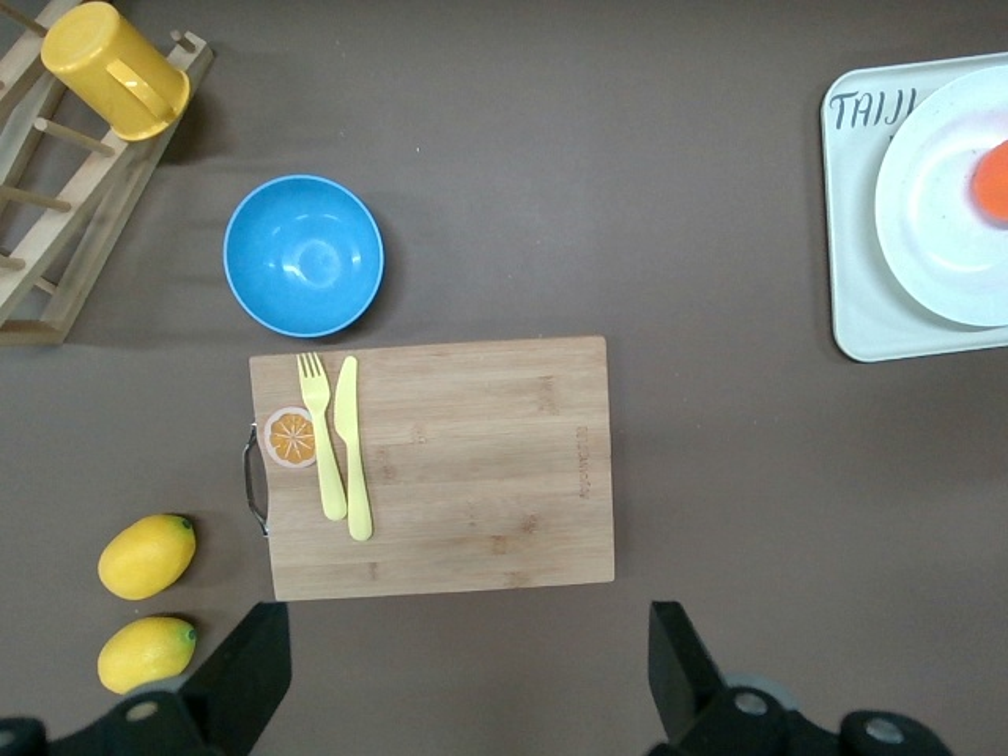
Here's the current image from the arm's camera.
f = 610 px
Looking at a transparency of this image from its reverse side, is the plate located at [947, 252] to the left or right?
left
Does a rightward nudge carry the plate located at [947, 252] away from the centre or toward the centre of the image?
away from the centre
